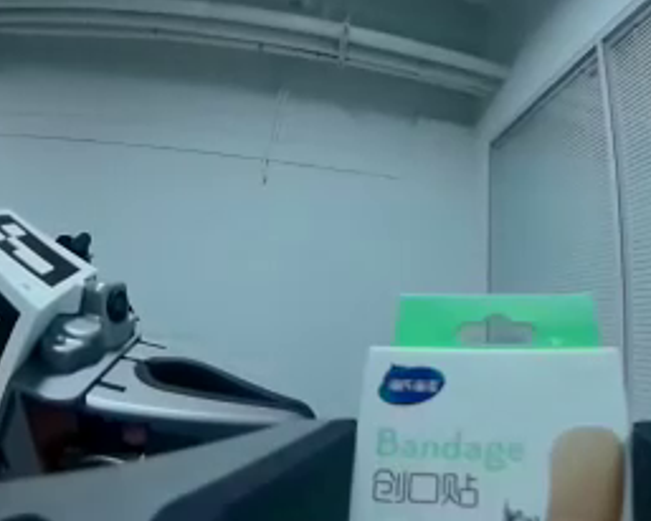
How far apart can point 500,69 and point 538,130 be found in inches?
25.00

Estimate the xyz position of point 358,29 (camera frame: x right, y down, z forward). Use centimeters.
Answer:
(10.5, -126.5, 194.2)

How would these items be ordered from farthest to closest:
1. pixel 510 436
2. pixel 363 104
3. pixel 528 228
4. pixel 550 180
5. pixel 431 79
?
pixel 363 104, pixel 431 79, pixel 528 228, pixel 550 180, pixel 510 436

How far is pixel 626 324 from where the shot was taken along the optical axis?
96.1cm

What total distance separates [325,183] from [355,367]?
1132 mm

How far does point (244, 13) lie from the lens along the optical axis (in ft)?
6.461

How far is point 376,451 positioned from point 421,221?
2386 mm

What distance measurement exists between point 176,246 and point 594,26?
2454mm

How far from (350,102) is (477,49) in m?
0.979

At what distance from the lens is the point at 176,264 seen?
235.5cm

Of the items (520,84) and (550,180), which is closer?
(550,180)

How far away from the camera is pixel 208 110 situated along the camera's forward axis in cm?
247.5

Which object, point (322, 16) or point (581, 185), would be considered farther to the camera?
point (322, 16)

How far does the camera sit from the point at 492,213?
207.3cm

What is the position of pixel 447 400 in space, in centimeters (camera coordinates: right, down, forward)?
(3.1, 3.9, 9.7)

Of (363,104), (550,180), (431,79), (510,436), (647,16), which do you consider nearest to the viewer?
(510,436)

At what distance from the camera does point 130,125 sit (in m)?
2.456

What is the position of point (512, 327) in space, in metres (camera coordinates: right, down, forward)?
(0.053, 0.021, 0.101)

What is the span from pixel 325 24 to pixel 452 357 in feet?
7.452

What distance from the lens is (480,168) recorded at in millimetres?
2283

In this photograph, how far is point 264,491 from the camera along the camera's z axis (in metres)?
0.075

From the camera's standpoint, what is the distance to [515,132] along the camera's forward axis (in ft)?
6.094

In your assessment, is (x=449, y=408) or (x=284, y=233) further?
(x=284, y=233)
